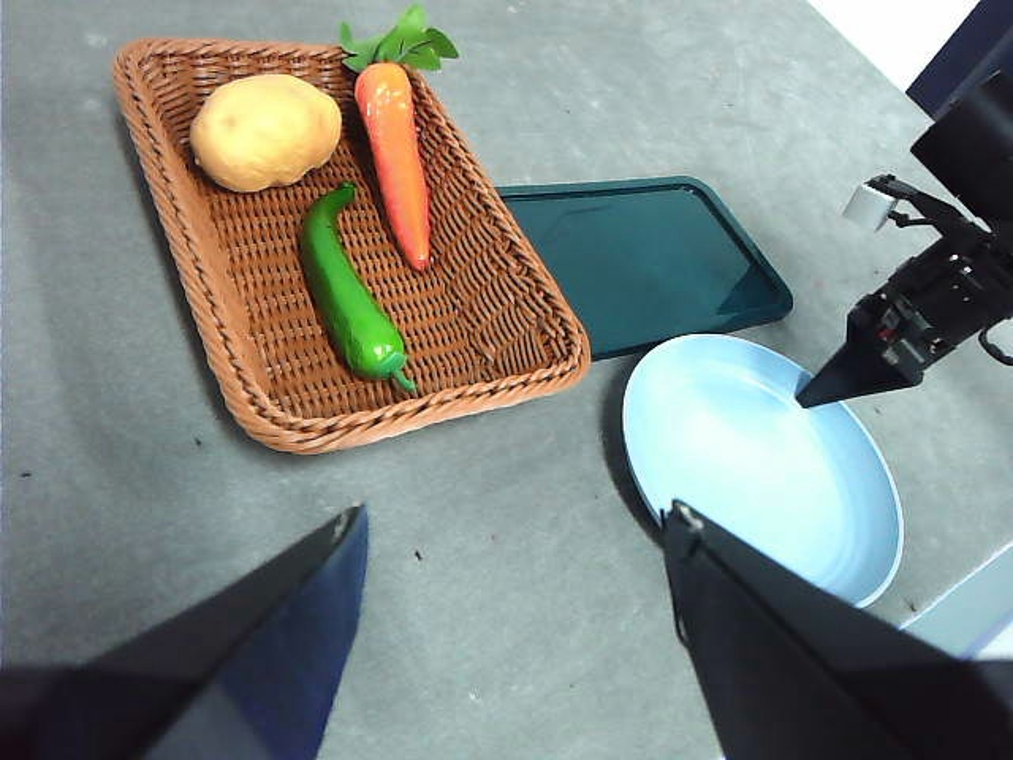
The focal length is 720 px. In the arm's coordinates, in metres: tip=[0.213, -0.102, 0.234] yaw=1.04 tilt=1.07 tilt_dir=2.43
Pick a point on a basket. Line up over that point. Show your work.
Basket: at (523, 269)
Going straight down, the gripper lands: below the picture
Gap right in the picture: about 0.056 m
Gap up in the picture: about 0.262 m
Picture right, in the arm's axes = (cos(yaw), sin(yaw)) = (cos(1.04), sin(1.04)) = (0.506, 0.862)
Picture up, in the arm's axes = (-sin(yaw), cos(yaw)) = (-0.862, 0.506)
Move = gap right * picture right + gap up * picture up = 0.056 * (0.506, 0.862) + 0.262 * (-0.862, 0.506) = (-0.198, 0.181) m
Target = tip + move = (0.213, -0.102) + (-0.198, 0.181) = (0.015, 0.079) m
Length of the move = sqrt((-0.198)^2 + 0.181^2) = 0.268 m
Lined up already (within 0.02 m)? 0.268 >= 0.02, so no
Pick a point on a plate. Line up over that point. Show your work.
Plate: at (760, 459)
Going straight down, the gripper lands: below the picture
Gap right in the picture: about 0.244 m
Gap up in the picture: about 0.201 m
Picture right, in the arm's axes = (cos(yaw), sin(yaw)) = (cos(1.04), sin(1.04)) = (0.506, 0.862)
Picture up, in the arm's axes = (-sin(yaw), cos(yaw)) = (-0.862, 0.506)
Move = gap right * picture right + gap up * picture up = 0.244 * (0.506, 0.862) + 0.201 * (-0.862, 0.506) = (-0.050, 0.312) m
Target = tip + move = (0.213, -0.102) + (-0.050, 0.312) = (0.163, 0.210) m
Length of the move = sqrt((-0.050)^2 + 0.312^2) = 0.316 m
Lined up already (within 0.02 m)? 0.316 >= 0.02, so no
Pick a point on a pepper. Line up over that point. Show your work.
Pepper: at (347, 292)
Going straight down, the gripper lands: below the picture
Gap right in the picture: about -0.040 m
Gap up in the picture: about 0.222 m
Picture right, in the arm's axes = (cos(yaw), sin(yaw)) = (cos(1.04), sin(1.04)) = (0.506, 0.862)
Picture up, in the arm's axes = (-sin(yaw), cos(yaw)) = (-0.862, 0.506)
Move = gap right * picture right + gap up * picture up = -0.040 * (0.506, 0.862) + 0.222 * (-0.862, 0.506) = (-0.212, 0.078) m
Target = tip + move = (0.213, -0.102) + (-0.212, 0.078) = (0.001, -0.024) m
Length of the move = sqrt((-0.212)^2 + 0.078^2) = 0.226 m
Lined up already (within 0.02 m)? 0.226 >= 0.02, so no
